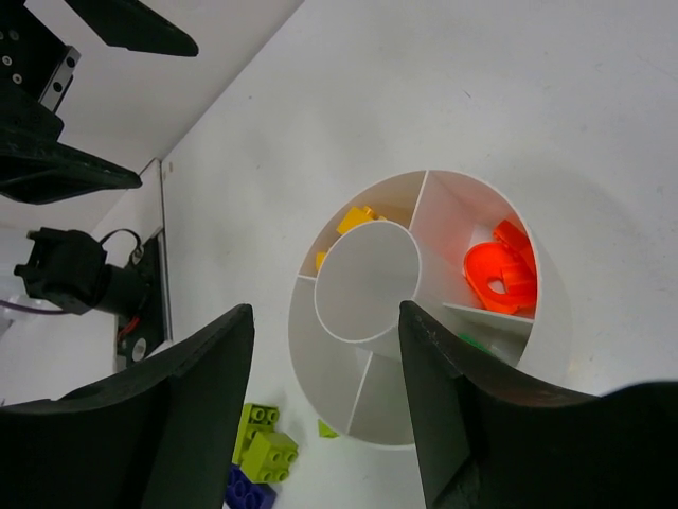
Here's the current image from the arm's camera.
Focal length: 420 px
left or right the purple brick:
left
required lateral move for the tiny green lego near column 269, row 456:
left
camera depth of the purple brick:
13.2 inches
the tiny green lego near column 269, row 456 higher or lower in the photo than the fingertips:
lower
